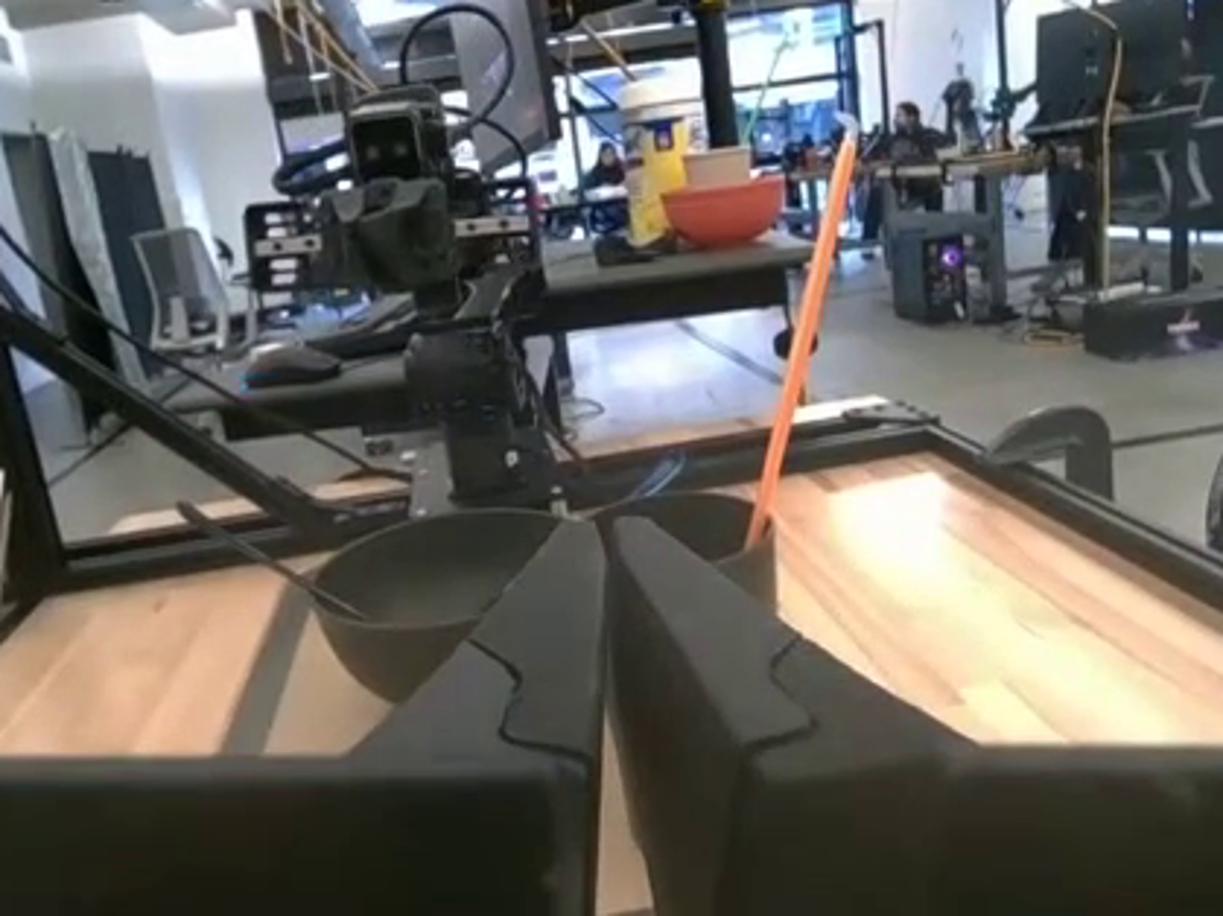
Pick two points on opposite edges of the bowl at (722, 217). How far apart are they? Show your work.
True size ~ 13.5 cm
Edge pixels: (669, 223), (784, 205)
Size in the image = sqrt((784 - 669)**2 + (223 - 205)**2) = 116 px
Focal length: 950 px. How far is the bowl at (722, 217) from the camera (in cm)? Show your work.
Depth = focal length * true size / size in the image = 950 * 13.5 / 116 = 110.6 cm
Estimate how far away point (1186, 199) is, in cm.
420.9
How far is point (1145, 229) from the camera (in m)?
4.343
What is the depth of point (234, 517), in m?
0.810
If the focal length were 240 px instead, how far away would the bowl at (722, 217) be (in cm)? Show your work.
Depth = focal length * true size / size in the image = 240 * 13.5 / 116 = 27.9 cm
